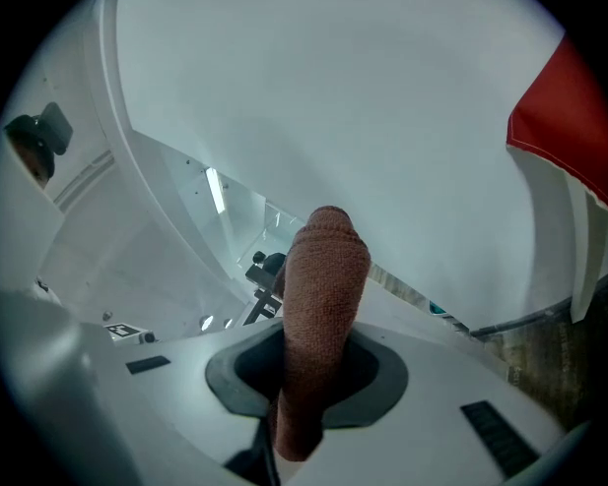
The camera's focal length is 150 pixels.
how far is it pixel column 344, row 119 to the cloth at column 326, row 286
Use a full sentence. The actual distance between pixel column 344, row 119 and the cloth at column 326, row 286 is close to 22.8 cm.
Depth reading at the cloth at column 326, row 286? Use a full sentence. The cloth at column 326, row 286 appears at a camera distance of 6.8 cm.
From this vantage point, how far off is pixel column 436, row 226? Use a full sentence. The distance between the lens and pixel column 436, row 226 is 21.2 cm.
